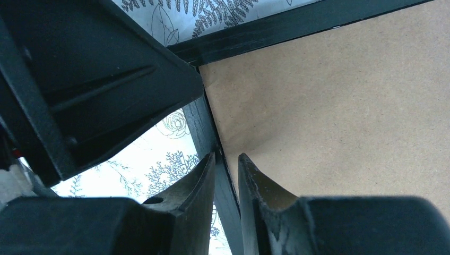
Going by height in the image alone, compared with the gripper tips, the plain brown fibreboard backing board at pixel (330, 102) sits higher.
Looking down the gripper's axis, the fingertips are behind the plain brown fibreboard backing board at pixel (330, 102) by 2.7 centimeters.
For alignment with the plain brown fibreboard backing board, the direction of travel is right.
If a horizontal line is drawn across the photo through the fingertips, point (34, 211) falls below it.
